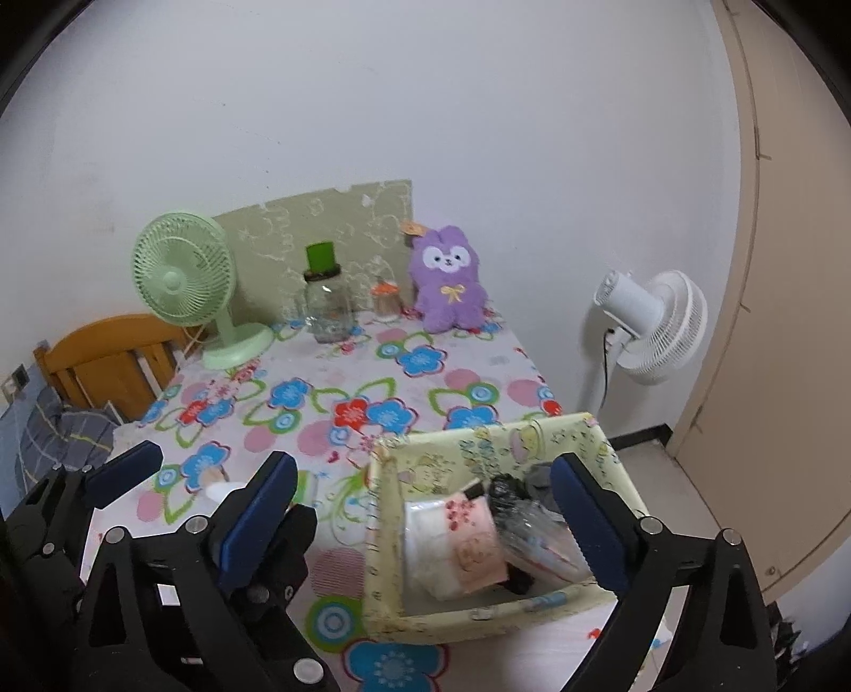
the purple plush bunny, width
Use cm. Digits only.

12.2

Of the yellow patterned fabric basket and the white floor fan, which sits deeper in the scene?

white floor fan

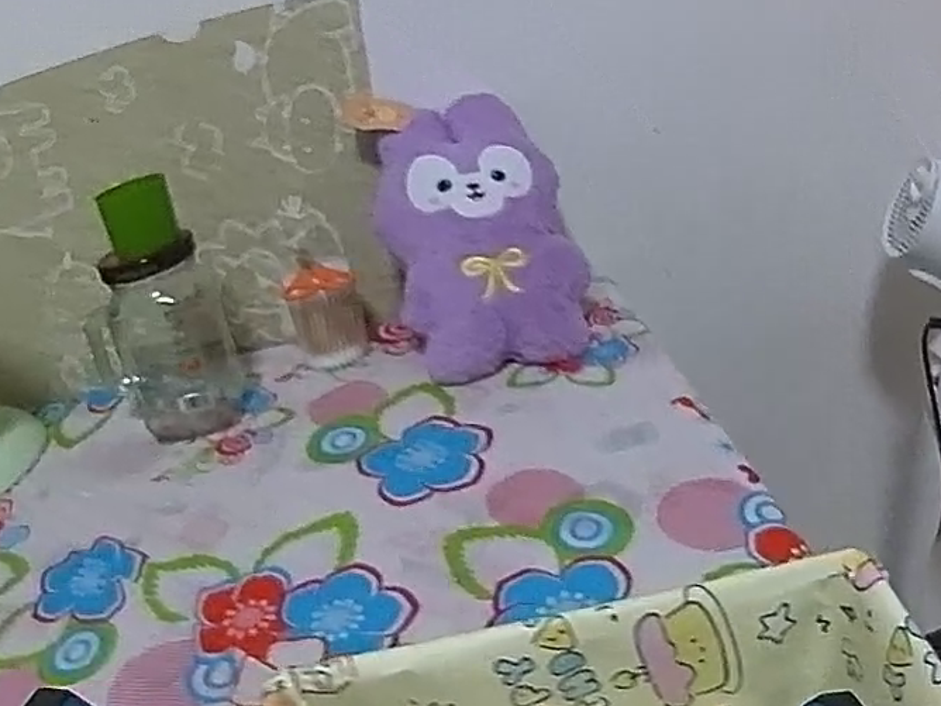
the purple plush toy, width
Use cm. Digits only.

12.3

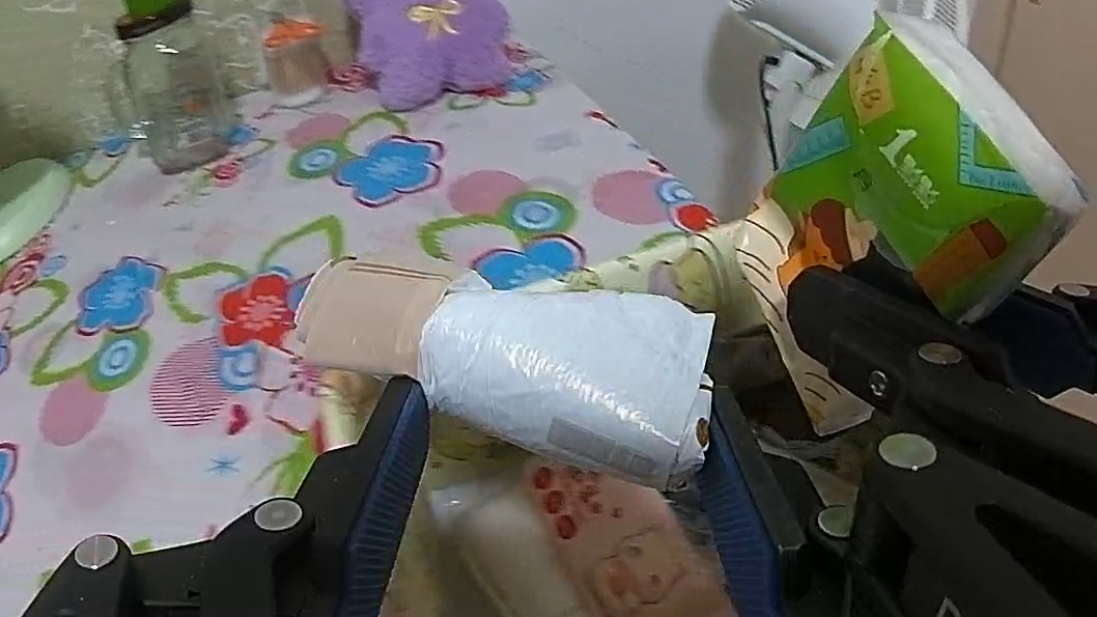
the white roll at <579, 377>, width
Use cm. Digits only.

3.2

